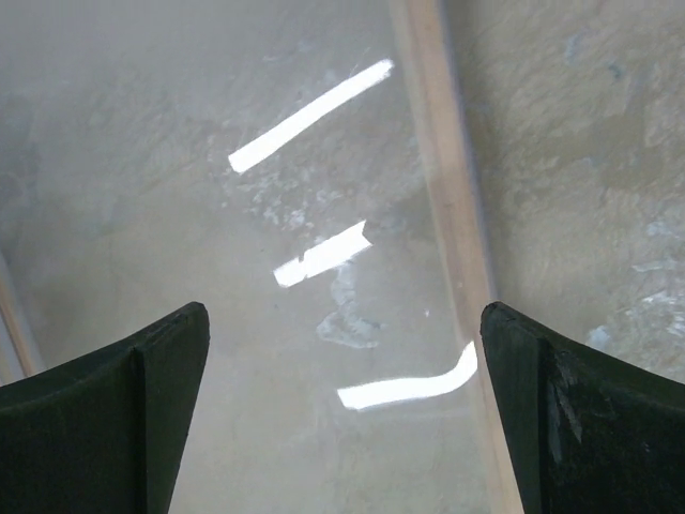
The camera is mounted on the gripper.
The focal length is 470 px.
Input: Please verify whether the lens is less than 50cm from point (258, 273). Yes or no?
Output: Yes
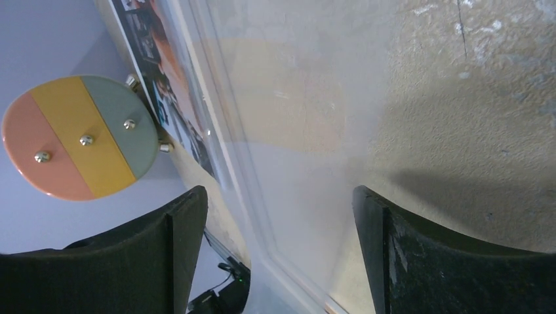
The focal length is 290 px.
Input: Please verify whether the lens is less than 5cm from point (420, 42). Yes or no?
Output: No
